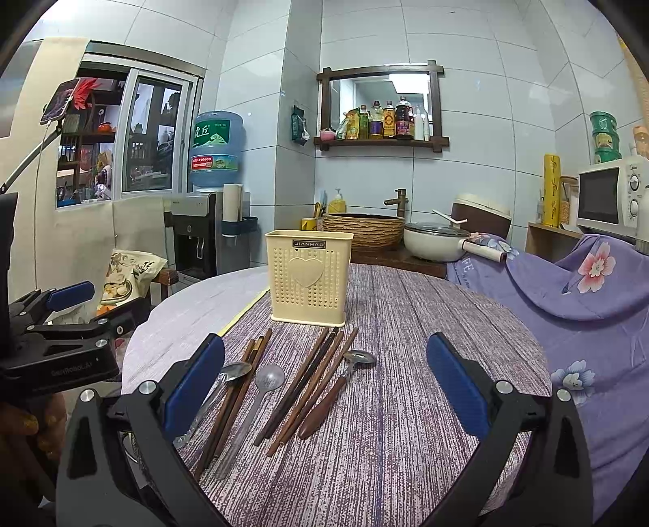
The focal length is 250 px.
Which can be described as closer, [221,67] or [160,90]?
[160,90]

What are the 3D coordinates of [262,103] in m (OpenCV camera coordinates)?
(-0.319, -0.824, 1.083)

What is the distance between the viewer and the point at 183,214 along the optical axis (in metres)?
1.061

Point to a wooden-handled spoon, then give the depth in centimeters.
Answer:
(337, 389), 25.3 centimeters

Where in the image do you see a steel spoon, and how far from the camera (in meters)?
(235,369), 0.272 meters

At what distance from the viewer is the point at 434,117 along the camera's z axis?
108.3cm

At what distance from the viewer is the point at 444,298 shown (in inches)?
21.64

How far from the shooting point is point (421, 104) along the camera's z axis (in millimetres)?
1126

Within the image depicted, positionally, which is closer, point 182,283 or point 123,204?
point 123,204

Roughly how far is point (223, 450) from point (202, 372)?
0.158m

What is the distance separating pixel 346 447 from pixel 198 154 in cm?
123.3

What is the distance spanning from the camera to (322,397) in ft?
0.834

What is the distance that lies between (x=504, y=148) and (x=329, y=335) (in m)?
1.338

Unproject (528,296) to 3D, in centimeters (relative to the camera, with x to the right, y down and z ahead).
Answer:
(62.5, 10.7, 56.7)

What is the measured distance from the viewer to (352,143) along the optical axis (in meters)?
1.275

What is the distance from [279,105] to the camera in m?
1.049

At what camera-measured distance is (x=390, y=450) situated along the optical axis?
0.177 metres

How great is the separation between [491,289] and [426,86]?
1162mm

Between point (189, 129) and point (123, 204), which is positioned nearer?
point (123, 204)

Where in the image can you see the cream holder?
(309, 278)
